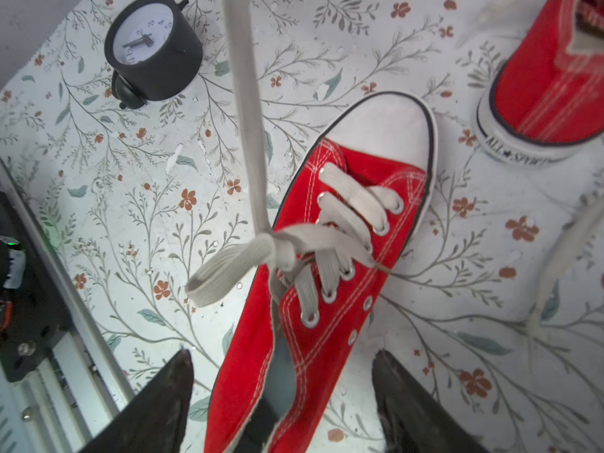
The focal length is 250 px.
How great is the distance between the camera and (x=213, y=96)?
0.249 metres

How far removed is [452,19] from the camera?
0.220 metres

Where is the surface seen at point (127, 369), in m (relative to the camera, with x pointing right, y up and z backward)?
(-0.146, -0.111, -0.203)

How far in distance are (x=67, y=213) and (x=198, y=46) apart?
21.5 cm

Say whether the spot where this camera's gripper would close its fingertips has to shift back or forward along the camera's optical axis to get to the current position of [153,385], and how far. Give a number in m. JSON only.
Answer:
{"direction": "back", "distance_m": 0.024}

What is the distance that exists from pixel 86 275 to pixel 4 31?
0.394 meters

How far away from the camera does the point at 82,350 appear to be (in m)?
0.215

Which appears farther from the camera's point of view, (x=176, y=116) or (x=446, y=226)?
(x=176, y=116)

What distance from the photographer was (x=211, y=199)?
8.82 inches

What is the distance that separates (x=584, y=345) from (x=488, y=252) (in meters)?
0.064

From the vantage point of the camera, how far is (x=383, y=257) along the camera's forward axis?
14.9cm

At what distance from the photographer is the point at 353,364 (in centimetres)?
17.7

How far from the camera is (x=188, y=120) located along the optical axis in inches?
9.77

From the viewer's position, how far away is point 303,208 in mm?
168

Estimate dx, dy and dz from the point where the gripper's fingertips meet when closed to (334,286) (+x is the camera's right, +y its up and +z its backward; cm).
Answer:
(2.3, 2.1, -3.5)

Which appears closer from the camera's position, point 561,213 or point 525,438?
point 525,438

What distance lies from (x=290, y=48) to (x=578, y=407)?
12.49 inches

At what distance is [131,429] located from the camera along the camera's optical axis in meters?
0.058

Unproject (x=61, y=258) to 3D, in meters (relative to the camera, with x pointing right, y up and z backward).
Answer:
(-0.245, -0.030, -0.240)

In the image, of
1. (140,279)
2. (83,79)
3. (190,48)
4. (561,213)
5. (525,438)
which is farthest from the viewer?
(83,79)

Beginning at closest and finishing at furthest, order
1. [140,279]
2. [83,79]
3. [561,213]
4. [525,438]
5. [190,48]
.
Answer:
[525,438], [561,213], [140,279], [190,48], [83,79]

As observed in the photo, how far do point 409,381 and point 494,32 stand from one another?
25.9 cm

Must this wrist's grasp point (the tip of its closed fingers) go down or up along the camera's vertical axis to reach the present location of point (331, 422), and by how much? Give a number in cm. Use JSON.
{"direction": "down", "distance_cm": 7.2}

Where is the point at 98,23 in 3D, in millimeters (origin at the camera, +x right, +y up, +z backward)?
(-269, 250, -310)

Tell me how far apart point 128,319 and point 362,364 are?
0.642 feet

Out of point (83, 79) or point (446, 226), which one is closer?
point (446, 226)

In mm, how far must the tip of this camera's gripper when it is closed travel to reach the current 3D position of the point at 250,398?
59
